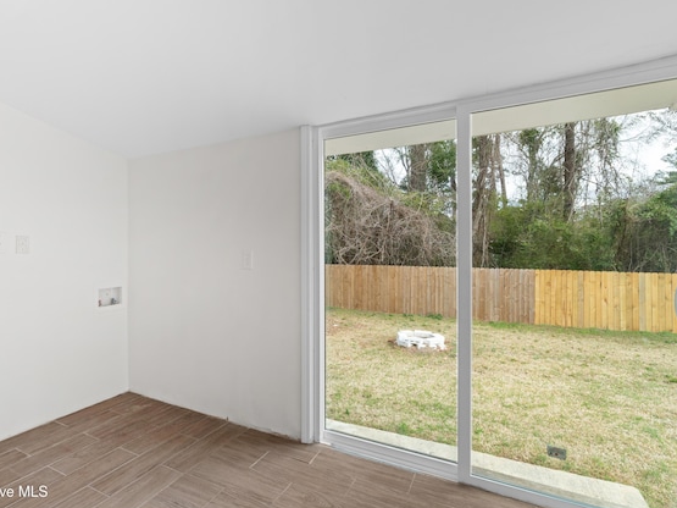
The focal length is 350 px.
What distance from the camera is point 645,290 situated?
5.15ft

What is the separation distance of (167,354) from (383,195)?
6.69ft

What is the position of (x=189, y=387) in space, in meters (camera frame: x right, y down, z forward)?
(-1.12, 1.00, 2.59)

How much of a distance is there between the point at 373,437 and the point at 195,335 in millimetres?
1443

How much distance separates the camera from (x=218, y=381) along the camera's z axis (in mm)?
2468

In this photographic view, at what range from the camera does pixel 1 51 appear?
1646 millimetres

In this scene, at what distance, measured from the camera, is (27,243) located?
2.22 m

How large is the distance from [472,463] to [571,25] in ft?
6.52

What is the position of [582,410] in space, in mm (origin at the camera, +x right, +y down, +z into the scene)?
(1133, 730, 1672)

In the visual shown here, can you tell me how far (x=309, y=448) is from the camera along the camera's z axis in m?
2.10

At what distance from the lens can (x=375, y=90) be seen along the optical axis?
70.0 inches

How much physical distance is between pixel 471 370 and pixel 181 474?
163cm

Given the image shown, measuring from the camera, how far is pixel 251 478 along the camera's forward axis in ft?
5.97

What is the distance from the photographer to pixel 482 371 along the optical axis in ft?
6.05

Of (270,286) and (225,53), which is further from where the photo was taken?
(270,286)

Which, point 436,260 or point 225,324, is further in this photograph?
point 225,324

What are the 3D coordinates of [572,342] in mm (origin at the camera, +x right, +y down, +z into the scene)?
(1103, 418, 1694)

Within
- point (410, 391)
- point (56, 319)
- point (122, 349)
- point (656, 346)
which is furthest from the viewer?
point (122, 349)

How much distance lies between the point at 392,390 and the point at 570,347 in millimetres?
938

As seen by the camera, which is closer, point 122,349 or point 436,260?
point 436,260

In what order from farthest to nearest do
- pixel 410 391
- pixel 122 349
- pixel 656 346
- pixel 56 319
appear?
1. pixel 122 349
2. pixel 56 319
3. pixel 410 391
4. pixel 656 346

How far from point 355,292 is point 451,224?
27.0 inches

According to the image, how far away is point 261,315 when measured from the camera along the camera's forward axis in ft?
7.61
